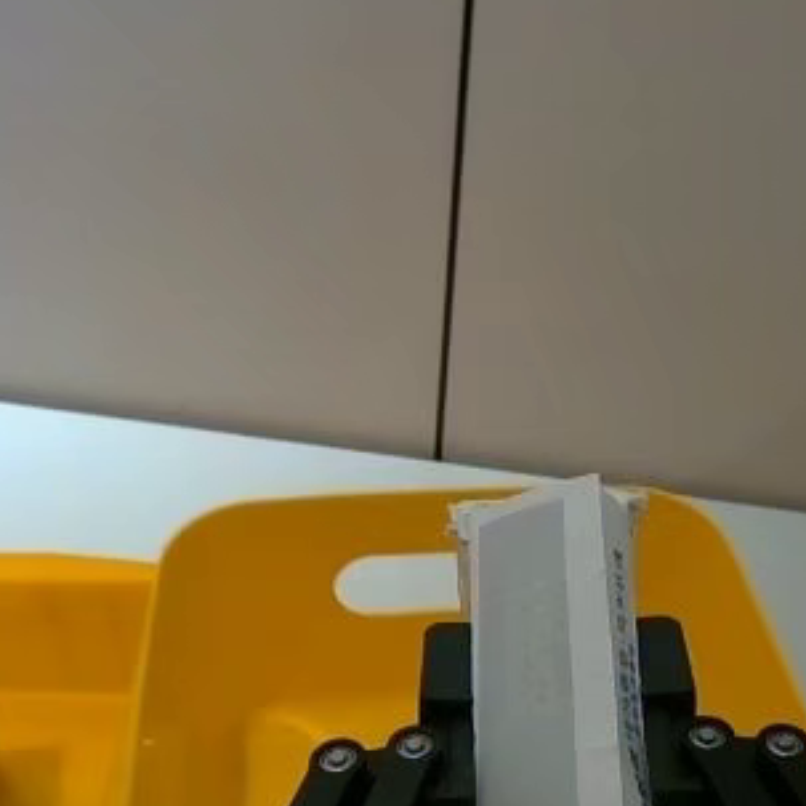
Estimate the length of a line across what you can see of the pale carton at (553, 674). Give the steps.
Real span ≈ 2.5 cm
Edge pixels: (471, 678), (635, 671)
Span in pixels = √((635 - 471)² + (678 - 671)²) = 164 px
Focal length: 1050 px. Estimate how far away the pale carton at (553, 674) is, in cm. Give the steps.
Distance = focal length × real span / span in pixels = 1050 × 2.5 / 164 = 16.0 cm
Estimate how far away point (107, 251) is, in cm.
49.1
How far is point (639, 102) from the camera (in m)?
0.43
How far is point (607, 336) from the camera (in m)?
0.51
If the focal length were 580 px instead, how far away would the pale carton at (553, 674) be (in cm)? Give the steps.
Distance = focal length × real span / span in pixels = 580 × 2.5 / 164 = 8.8 cm
